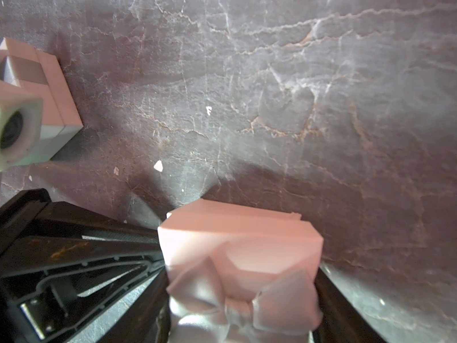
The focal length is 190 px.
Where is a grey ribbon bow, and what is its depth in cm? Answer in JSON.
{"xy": [279, 317], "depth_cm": 7.4}
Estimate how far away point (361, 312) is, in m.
0.11
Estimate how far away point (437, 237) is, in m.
0.09
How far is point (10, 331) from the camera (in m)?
0.10
